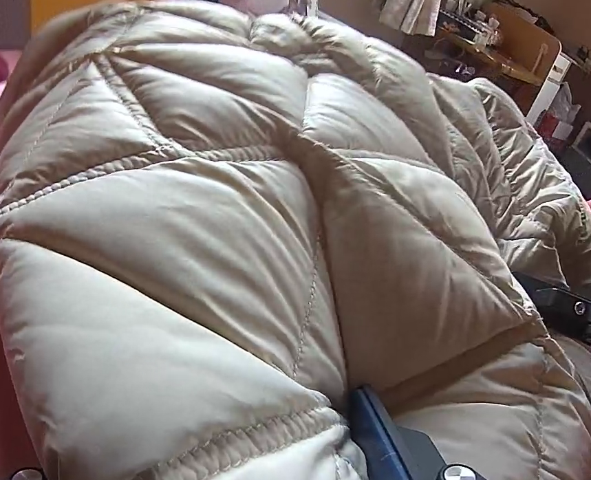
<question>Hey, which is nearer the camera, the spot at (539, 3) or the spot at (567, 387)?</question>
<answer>the spot at (567, 387)</answer>
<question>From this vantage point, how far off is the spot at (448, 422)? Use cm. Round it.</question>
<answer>12 cm</answer>
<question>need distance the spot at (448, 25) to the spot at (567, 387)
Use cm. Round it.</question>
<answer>203 cm</answer>
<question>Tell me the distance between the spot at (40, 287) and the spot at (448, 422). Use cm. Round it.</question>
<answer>12 cm</answer>
